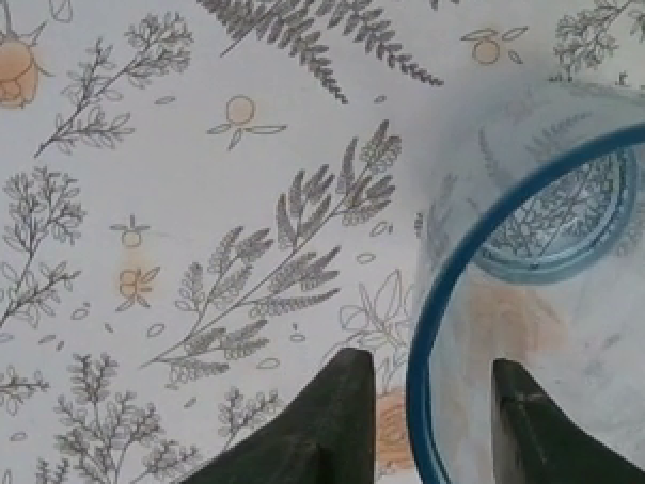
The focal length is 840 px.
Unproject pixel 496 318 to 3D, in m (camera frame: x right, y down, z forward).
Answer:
(0.055, 0.024, 0.260)

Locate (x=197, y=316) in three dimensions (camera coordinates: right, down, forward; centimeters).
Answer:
(-3.9, 2.4, 27.0)

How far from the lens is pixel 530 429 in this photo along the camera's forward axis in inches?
3.99

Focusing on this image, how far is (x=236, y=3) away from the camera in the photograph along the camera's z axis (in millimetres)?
241

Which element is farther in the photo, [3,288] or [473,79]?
[3,288]

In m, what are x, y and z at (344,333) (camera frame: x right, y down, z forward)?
(0.008, 0.029, 0.269)

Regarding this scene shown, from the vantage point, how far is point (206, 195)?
0.848 feet

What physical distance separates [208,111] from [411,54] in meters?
0.061

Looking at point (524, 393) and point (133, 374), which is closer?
point (524, 393)

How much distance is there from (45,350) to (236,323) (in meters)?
0.061

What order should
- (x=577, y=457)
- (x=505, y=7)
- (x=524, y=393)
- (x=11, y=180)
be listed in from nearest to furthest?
(x=577, y=457), (x=524, y=393), (x=505, y=7), (x=11, y=180)

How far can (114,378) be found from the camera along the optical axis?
0.279 meters

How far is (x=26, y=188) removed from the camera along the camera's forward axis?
0.261m

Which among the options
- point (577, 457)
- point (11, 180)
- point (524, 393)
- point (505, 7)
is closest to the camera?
point (577, 457)

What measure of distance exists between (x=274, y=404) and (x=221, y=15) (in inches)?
4.85

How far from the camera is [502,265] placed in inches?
10.00

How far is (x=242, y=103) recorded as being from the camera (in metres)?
0.250

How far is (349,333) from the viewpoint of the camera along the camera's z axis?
0.269 meters

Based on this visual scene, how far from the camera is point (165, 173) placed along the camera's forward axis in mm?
257

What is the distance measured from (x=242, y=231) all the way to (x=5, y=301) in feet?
0.256

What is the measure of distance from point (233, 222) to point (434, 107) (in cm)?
7.0

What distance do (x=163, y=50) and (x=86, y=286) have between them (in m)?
0.078

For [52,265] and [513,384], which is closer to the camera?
[513,384]
